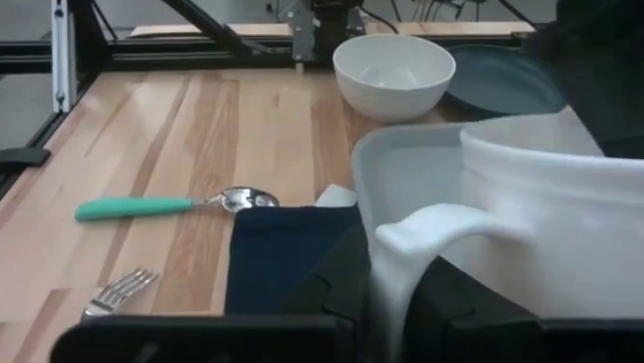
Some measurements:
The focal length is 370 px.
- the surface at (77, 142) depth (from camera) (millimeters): 463
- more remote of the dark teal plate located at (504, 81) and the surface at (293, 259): dark teal plate located at (504, 81)
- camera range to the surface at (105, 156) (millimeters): 443
